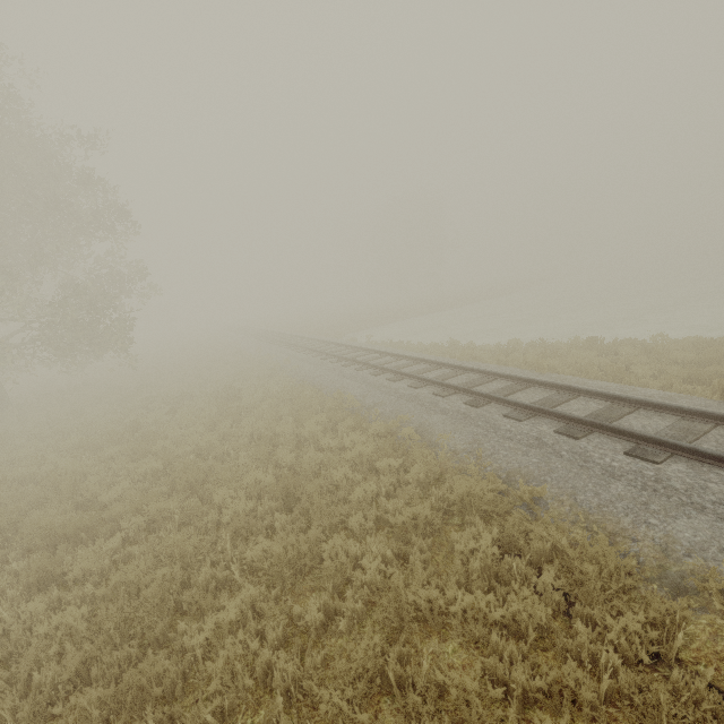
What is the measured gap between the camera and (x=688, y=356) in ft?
35.2

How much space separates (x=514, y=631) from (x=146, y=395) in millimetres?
16790

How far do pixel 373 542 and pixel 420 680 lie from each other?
6.30 feet

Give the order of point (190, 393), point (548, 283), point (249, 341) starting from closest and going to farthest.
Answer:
1. point (190, 393)
2. point (249, 341)
3. point (548, 283)

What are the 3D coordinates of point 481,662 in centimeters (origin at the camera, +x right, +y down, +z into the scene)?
(115, 289, 348)

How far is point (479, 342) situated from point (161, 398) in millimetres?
16433

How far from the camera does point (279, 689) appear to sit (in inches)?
141

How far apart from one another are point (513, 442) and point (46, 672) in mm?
7395

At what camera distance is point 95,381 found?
73.7 feet

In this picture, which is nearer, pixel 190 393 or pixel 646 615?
pixel 646 615

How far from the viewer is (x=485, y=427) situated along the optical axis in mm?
7891

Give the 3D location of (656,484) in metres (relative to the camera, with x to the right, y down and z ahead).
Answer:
(4.22, 1.76, 5.18)

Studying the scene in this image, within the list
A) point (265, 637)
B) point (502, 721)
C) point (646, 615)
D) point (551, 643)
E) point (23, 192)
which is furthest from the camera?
point (23, 192)

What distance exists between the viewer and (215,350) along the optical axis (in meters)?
28.8

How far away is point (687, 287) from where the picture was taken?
32.0 m

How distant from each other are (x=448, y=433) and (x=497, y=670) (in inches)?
189

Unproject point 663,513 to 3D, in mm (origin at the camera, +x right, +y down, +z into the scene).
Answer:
(3946, 1977, 4738)

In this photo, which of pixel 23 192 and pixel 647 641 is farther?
pixel 23 192

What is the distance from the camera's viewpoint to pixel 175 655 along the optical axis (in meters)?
4.32

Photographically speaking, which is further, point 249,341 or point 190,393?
point 249,341

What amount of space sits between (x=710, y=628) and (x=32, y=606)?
8038 millimetres

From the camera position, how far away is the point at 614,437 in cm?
637
